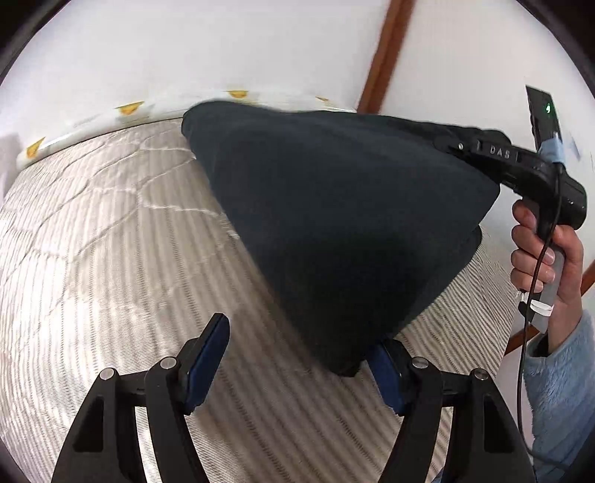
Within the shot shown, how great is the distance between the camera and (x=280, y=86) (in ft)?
1.513

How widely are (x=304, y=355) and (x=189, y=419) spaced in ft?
0.270

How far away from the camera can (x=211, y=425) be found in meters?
0.094

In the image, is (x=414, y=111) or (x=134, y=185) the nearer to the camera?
(x=134, y=185)

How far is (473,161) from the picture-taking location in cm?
14.5

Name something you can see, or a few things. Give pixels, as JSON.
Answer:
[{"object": "dark navy shirt", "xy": [345, 222]}, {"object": "striped bed", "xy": [93, 260]}]

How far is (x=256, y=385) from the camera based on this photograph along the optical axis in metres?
0.117

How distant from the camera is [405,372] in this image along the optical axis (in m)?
0.067

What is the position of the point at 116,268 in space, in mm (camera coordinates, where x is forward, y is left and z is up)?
(139, 139, -9)

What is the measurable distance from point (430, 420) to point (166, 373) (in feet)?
0.277

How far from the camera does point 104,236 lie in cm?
15.3

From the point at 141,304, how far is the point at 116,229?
87mm

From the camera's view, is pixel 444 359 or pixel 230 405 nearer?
pixel 230 405

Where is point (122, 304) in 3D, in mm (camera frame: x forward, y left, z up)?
(124, 120, -33)

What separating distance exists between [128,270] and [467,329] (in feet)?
1.027

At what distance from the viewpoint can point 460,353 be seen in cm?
15.7

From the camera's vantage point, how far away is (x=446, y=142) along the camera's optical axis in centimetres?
15.8
